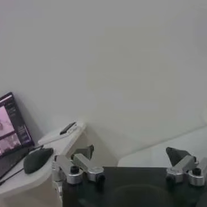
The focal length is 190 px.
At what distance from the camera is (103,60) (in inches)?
27.35

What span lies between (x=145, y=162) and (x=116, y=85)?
0.31m

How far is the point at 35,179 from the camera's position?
49.6 cm

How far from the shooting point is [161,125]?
2.329 ft

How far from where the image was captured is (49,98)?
0.80 m

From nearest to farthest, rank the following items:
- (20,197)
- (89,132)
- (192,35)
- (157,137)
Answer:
(192,35)
(157,137)
(89,132)
(20,197)

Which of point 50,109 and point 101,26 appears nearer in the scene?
point 101,26

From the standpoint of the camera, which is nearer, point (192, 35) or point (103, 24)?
point (192, 35)

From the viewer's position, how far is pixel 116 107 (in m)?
0.73

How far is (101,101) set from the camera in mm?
744

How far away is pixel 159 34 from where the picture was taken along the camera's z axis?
24.24 inches

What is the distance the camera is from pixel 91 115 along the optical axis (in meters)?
0.78

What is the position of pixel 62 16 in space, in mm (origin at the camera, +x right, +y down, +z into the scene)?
(-148, -314, 688)

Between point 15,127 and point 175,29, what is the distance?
0.76m

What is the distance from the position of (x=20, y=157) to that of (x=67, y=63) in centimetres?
40.2

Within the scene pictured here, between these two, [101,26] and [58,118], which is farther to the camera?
[58,118]

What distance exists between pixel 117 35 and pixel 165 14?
0.566 feet

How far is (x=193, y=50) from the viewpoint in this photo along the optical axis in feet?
1.97

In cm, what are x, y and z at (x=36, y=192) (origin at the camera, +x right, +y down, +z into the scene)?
(-32.4, 43.7, 94.1)

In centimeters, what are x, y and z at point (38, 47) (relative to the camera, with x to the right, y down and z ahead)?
(-25.0, -21.5, 74.8)

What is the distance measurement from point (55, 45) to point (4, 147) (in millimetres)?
517

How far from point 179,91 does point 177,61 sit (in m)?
0.11

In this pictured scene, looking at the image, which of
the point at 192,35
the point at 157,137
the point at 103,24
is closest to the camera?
the point at 192,35
